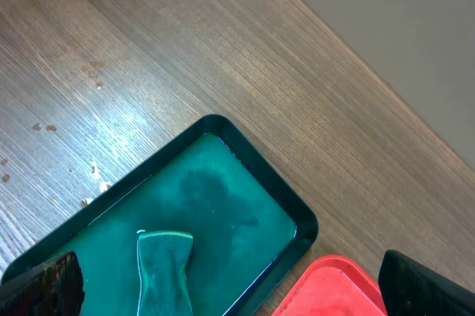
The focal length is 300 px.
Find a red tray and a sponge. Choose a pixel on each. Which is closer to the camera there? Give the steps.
Red tray: pixel (334, 299), depth ~ 35.3 cm
Sponge: pixel (164, 310), depth ~ 30.2 cm
Depths: 30.2 < 35.3
Answer: sponge
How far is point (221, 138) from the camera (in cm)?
37.2
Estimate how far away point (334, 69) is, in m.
0.461
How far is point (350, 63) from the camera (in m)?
0.473
